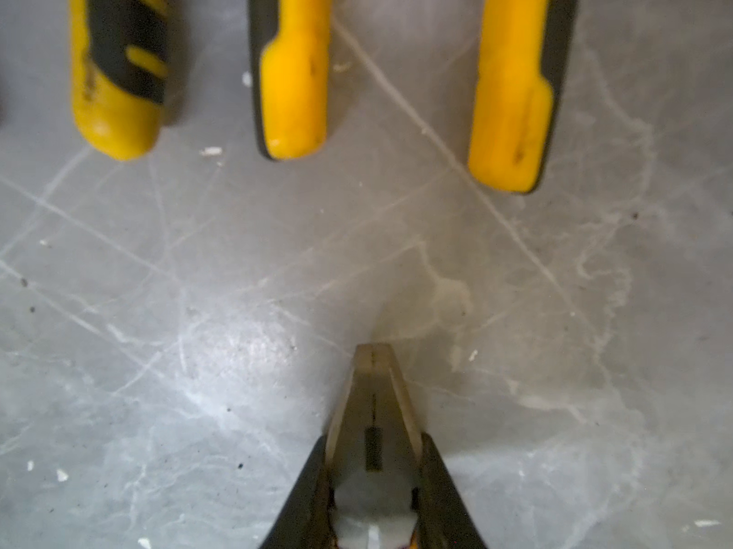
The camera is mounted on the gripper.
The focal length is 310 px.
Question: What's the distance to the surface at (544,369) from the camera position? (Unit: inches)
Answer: Roughly 3.4 inches.

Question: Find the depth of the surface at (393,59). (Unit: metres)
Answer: That's 0.062 metres.

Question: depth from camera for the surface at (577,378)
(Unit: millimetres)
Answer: Estimated at 86 millimetres.

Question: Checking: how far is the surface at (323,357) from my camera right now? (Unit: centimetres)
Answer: It's roughly 8.6 centimetres from the lens.

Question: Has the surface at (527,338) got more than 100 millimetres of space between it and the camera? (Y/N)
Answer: N.

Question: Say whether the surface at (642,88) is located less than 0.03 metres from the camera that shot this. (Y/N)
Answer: N.

